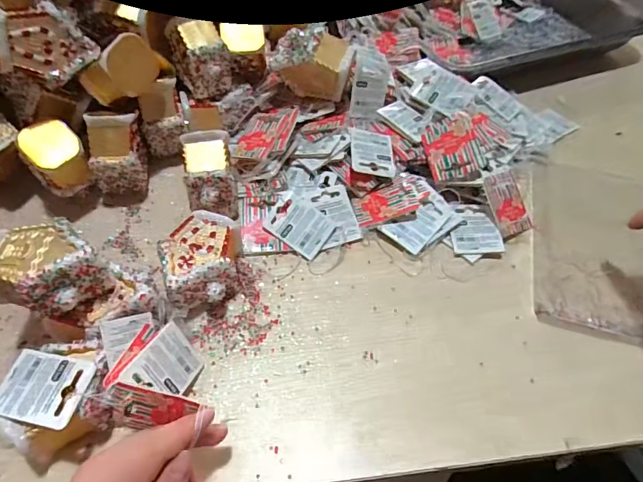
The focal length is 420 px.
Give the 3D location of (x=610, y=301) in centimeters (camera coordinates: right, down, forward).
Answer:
(24.3, 5.1, 37.8)

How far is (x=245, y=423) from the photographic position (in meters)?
0.299

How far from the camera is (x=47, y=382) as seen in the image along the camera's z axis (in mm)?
258

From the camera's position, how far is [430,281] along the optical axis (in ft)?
1.270

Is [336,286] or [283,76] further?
[283,76]

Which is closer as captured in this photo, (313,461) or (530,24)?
(313,461)

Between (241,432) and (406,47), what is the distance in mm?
470

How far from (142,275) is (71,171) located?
142 mm

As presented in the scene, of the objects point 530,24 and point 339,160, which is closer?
point 339,160

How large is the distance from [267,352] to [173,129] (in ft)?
0.860

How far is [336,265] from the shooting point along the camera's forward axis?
0.391 metres

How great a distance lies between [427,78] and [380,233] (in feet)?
0.649

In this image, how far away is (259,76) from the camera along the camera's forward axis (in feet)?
1.664

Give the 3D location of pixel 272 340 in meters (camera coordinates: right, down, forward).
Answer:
(-0.041, 0.083, 0.341)

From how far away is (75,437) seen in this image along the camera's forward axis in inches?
10.73

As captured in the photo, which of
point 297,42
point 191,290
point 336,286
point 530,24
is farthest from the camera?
point 530,24

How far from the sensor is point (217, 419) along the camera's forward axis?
0.298 m

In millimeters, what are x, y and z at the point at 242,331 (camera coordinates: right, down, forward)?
(-67, 76, 343)

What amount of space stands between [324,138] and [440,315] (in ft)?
0.697

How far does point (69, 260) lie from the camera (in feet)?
0.885

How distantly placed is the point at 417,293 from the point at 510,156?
0.627ft

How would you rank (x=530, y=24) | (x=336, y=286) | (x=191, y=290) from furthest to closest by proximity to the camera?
1. (x=530, y=24)
2. (x=336, y=286)
3. (x=191, y=290)

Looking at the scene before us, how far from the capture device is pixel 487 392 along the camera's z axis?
33.0cm
